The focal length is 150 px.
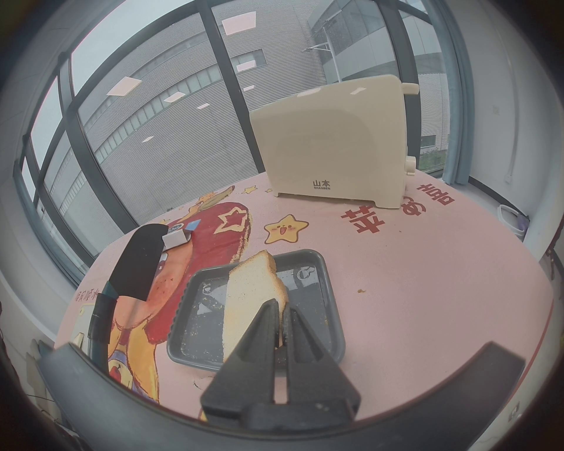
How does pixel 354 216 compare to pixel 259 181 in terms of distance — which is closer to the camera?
pixel 354 216

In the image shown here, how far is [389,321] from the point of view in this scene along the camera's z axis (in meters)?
0.090

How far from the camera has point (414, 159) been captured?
0.540ft

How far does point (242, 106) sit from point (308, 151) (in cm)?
89.6

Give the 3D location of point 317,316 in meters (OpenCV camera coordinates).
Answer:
(0.030, 0.072, 0.110)

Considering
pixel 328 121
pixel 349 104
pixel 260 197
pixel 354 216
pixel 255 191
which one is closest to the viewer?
pixel 349 104

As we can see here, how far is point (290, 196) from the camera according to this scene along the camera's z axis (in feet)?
0.927

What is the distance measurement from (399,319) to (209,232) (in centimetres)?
29.8

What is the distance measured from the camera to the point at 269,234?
0.215 metres

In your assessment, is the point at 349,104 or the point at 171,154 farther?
the point at 171,154

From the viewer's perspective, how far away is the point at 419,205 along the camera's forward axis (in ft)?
0.549

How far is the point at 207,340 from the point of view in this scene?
0.108 metres

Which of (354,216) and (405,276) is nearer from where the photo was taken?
(405,276)

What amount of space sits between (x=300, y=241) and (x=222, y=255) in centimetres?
11.3

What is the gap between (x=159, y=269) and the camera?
228mm

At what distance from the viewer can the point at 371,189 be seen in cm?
18.0

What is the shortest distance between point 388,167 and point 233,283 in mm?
208

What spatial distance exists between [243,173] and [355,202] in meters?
0.886

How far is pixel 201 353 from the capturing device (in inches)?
3.86

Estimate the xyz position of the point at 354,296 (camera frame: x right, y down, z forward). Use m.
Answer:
(0.063, 0.060, 0.116)

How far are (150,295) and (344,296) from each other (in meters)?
0.271

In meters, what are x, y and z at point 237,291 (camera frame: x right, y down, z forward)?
(-0.035, 0.051, 0.114)

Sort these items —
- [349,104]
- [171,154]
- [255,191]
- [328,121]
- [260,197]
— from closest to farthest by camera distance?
[349,104], [328,121], [260,197], [255,191], [171,154]
